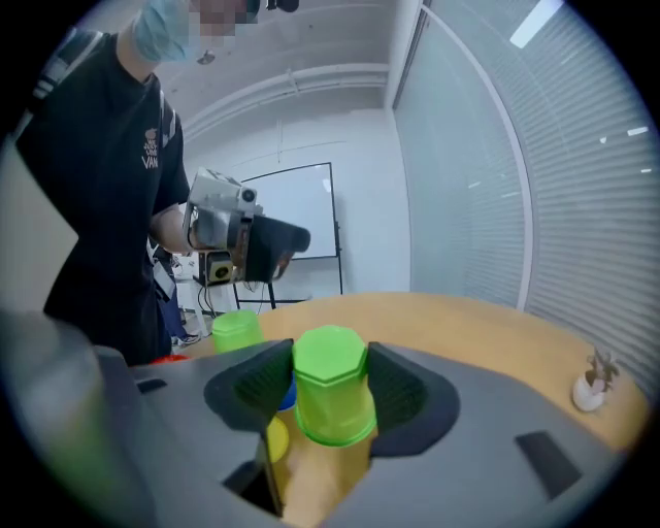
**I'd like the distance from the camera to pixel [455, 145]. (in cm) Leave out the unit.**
54.6

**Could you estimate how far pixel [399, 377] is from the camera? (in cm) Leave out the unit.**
6.1

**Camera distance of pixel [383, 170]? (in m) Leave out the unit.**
1.401

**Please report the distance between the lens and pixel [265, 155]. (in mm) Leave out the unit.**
1608

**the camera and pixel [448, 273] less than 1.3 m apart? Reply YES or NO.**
YES

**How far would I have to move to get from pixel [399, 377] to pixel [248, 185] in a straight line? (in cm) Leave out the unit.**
185.2

